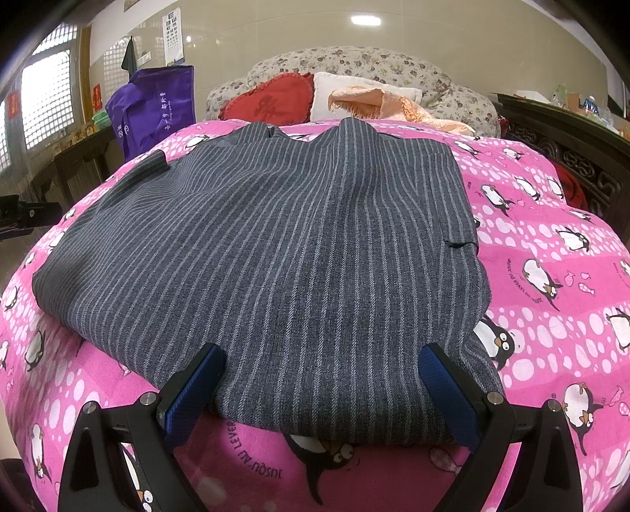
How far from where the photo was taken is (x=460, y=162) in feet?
0.90

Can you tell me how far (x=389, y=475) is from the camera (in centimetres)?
7.8

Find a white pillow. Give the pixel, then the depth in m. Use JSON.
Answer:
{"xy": [326, 94], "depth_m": 0.682}

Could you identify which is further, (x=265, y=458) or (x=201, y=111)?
(x=201, y=111)

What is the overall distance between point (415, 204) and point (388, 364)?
0.12 meters

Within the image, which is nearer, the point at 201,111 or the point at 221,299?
the point at 221,299

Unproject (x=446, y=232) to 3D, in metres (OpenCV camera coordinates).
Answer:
(0.088, -0.031, 0.146)

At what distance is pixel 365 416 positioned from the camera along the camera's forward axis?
0.09 m

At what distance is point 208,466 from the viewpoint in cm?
7.7

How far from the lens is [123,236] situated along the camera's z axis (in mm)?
165

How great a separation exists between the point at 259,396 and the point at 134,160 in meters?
0.58

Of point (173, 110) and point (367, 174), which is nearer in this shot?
point (367, 174)

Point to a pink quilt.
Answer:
(551, 220)

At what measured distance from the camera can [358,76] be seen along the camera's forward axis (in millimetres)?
706

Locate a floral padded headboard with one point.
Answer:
[354,63]

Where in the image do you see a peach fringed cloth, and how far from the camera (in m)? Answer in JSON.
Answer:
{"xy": [394, 104], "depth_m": 0.568}

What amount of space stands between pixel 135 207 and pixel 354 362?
25.8 cm

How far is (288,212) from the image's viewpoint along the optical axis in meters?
0.17

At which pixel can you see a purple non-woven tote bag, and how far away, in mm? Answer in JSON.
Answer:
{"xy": [153, 110], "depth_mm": 499}

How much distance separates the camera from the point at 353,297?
0.405ft

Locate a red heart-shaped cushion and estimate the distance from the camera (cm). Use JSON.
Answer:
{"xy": [271, 104], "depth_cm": 73.5}

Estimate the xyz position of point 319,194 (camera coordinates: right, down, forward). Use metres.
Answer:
(0.002, -0.064, 0.178)
